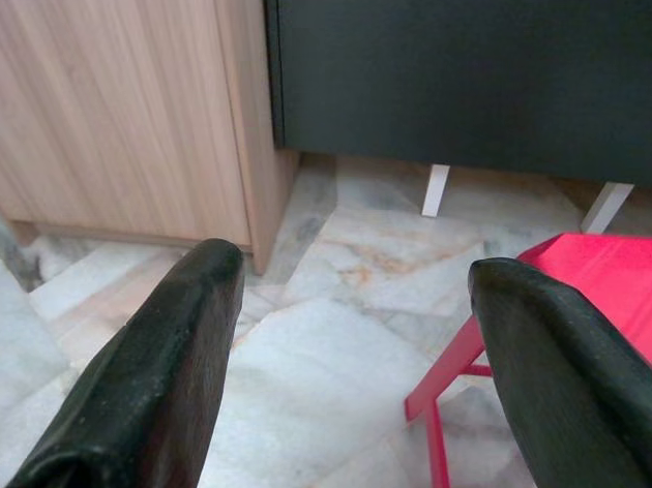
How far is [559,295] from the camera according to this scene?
7.3cm

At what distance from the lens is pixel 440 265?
96.1 centimetres

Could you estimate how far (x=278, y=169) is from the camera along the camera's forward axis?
0.94m

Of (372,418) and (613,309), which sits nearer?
(613,309)

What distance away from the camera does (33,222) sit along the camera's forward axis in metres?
0.91

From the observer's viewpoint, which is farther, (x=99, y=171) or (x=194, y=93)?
(x=99, y=171)

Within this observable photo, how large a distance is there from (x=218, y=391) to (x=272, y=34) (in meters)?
0.74

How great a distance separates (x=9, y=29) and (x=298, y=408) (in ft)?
2.40

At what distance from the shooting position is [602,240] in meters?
0.38

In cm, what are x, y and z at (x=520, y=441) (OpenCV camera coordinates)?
(3.9, 4.0, 8.3)

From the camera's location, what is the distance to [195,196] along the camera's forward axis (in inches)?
30.89

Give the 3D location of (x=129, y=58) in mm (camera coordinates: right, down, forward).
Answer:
(-288, -272, 609)

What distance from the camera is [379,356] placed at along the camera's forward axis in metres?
0.79

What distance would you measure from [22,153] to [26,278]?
28.5 centimetres

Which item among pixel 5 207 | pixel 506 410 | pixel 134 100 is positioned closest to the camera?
pixel 506 410

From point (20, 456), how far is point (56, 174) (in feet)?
1.60

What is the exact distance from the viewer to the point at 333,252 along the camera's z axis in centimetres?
97.9

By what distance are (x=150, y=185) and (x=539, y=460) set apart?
31.78 inches

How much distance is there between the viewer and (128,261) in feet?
3.07

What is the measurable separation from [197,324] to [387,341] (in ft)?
2.56

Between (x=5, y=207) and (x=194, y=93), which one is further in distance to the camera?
(x=5, y=207)

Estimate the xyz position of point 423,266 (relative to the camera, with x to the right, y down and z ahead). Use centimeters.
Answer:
(22.3, 5.2, 95.7)

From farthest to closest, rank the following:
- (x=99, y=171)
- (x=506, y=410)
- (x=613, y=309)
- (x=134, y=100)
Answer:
(x=99, y=171)
(x=134, y=100)
(x=613, y=309)
(x=506, y=410)
